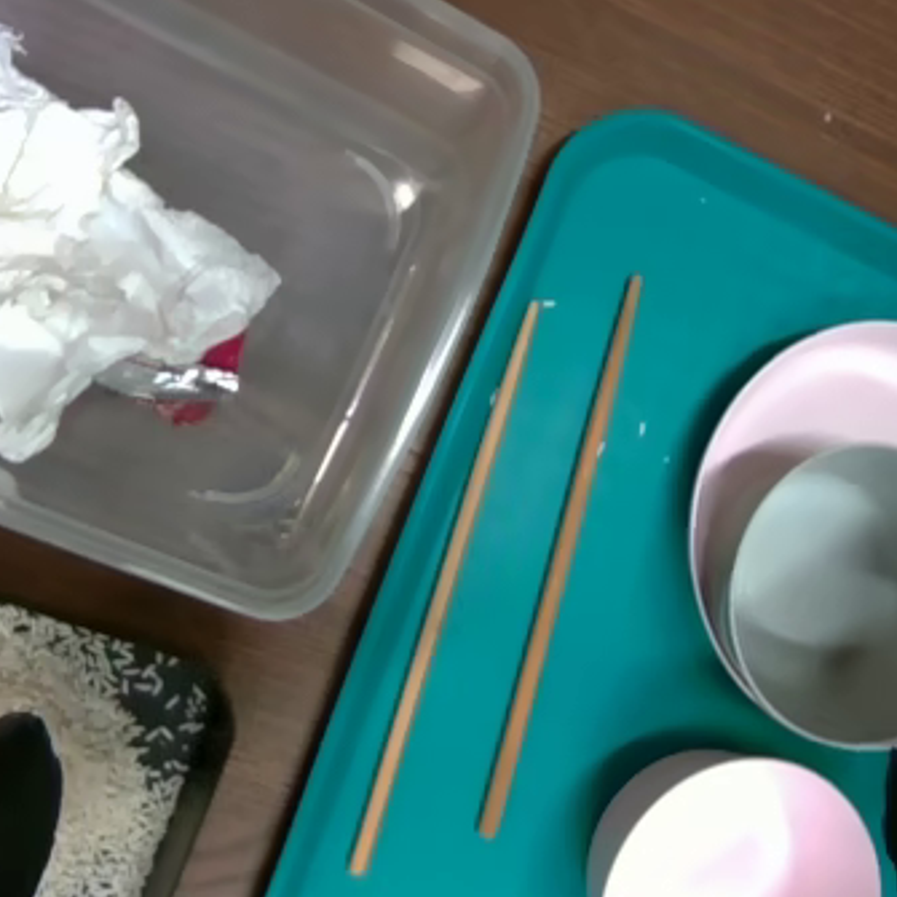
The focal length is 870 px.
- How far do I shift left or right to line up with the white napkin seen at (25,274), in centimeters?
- left 14.0 cm
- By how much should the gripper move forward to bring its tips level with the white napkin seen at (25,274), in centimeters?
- 19.4 cm
